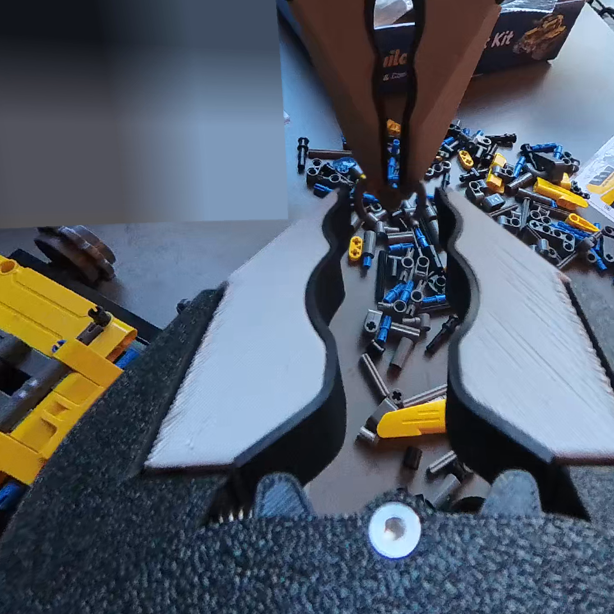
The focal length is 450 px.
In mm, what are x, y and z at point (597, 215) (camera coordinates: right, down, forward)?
(208, -65, 280)

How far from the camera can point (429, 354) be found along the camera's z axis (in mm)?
239

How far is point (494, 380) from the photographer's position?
0.236 feet

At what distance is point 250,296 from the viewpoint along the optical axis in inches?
3.82

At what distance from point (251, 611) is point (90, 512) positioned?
0.027 meters

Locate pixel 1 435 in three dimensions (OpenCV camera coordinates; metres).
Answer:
(-0.089, 0.036, 0.169)

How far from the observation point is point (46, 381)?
6.93 inches

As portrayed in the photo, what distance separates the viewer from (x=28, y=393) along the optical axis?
0.174 m

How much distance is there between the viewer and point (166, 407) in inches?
3.09

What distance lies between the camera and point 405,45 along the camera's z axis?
0.280 meters

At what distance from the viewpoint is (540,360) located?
7.4 centimetres

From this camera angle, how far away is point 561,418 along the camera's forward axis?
0.214 feet

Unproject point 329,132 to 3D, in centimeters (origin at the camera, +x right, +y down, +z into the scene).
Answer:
(1.8, -12.7, 31.1)
